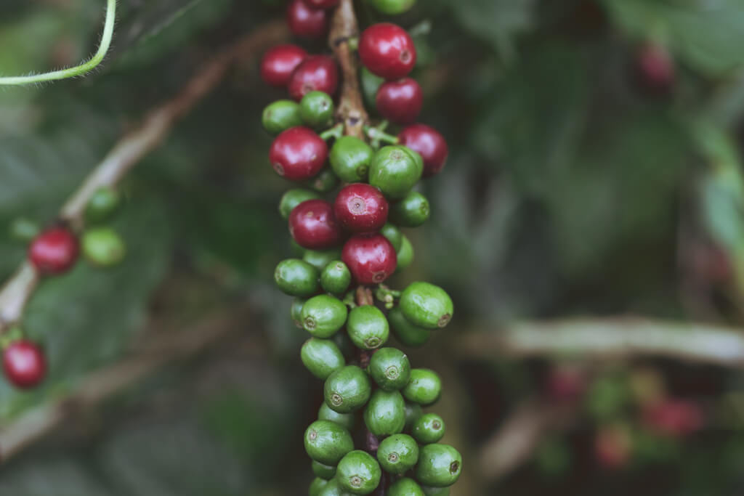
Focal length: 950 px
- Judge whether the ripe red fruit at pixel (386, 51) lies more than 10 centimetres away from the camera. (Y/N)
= Y
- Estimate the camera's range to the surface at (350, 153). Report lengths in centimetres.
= 21.4
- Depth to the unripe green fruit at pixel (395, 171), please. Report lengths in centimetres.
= 20.8
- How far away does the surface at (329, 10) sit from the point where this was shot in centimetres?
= 24.6
